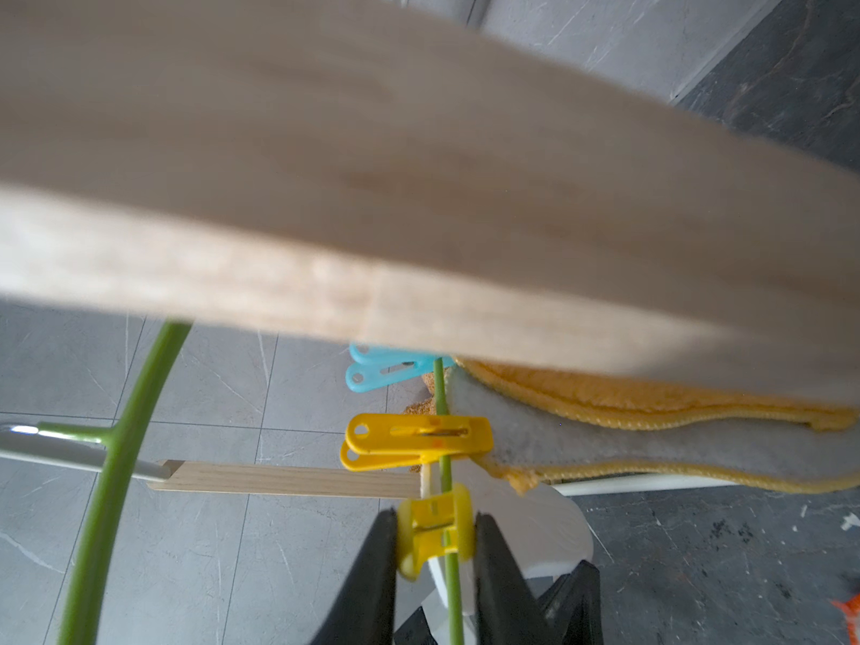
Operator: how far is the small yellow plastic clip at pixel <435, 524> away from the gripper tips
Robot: Looks like 1.3 cm.
